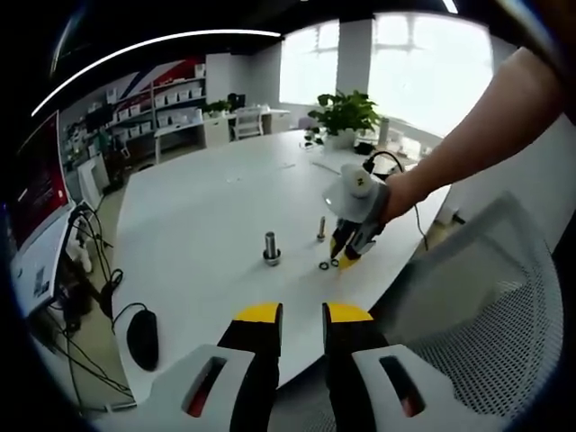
**Where along the depth axis is pixel 297,382, counting from the camera? A rough figure will do.**
Roughly 20 cm

**Please determine how far apart pixel 306,181 and pixel 403,331 are. A rough figure will do.**
Roughly 56 cm

**Estimate the true distance between pixel 292,67 and pixel 297,382. A rough figure will do.**
Roughly 499 cm

**Work out which of pixel 290,274 and pixel 292,67 is closer to the camera.**
Pixel 290,274

**Camera distance of pixel 201,336? A rough figure will do.**
Roughly 23 cm

